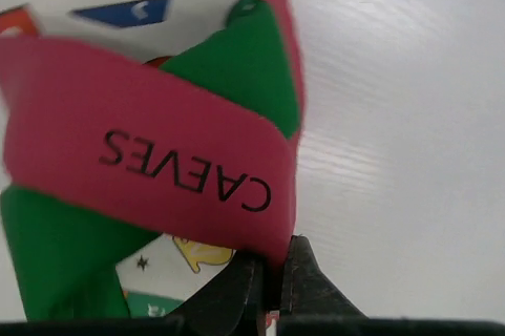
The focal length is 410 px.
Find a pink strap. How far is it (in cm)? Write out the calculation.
Position in the image: (113, 137)
Edges: (116, 218), (164, 73)
Size in the image = sqrt((164 - 116)**2 + (218 - 73)**2) = 153 px
True size ~ 4.8 cm
Distance = focal length * true size / size in the image = 410 * 4.8 / 153 = 12.9 cm
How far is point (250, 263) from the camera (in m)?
0.111
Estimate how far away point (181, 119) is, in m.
0.130
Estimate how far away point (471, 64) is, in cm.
22.4
